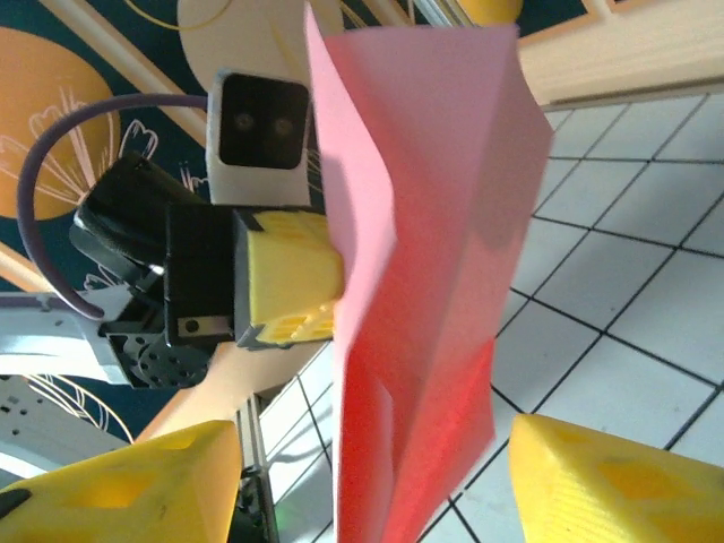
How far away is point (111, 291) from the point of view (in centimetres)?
34.0

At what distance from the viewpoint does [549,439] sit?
3.02 inches

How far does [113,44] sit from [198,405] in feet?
1.974

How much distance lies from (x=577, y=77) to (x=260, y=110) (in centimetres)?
63.2

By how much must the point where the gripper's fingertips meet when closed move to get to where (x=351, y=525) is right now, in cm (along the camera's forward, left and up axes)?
(3.6, 0.5, -3.8)

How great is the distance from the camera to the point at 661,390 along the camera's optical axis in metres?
0.324

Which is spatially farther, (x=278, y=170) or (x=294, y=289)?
(x=278, y=170)

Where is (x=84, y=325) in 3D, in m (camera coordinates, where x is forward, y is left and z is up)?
(0.307, 0.192, -0.034)

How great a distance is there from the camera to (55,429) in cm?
41.9

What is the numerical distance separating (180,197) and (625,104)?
581 millimetres

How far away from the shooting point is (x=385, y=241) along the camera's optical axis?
11.7cm

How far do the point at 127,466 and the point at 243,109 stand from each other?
0.170 meters

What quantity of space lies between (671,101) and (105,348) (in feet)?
2.088

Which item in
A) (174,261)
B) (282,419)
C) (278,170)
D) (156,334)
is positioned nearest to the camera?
(174,261)

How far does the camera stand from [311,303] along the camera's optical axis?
0.148 meters

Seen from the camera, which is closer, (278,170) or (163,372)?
(278,170)

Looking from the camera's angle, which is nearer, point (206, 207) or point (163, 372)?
point (206, 207)

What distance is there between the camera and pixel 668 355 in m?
0.336

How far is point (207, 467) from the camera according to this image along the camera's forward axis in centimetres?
7.8

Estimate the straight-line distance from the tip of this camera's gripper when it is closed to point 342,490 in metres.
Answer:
0.043

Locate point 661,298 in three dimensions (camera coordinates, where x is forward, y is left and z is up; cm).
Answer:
(37.1, -25.1, -1.8)

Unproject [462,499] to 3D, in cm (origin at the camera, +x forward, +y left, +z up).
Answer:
(38.4, -8.7, -19.3)

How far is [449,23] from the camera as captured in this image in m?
0.739

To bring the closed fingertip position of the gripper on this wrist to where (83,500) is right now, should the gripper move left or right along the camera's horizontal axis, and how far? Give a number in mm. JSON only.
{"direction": "left", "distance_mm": 44}

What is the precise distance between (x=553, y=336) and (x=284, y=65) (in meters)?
0.582

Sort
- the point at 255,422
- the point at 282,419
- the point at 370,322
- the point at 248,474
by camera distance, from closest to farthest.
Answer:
the point at 370,322 < the point at 248,474 < the point at 282,419 < the point at 255,422

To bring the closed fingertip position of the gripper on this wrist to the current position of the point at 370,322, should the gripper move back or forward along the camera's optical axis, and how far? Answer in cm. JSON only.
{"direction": "forward", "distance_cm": 2.6}
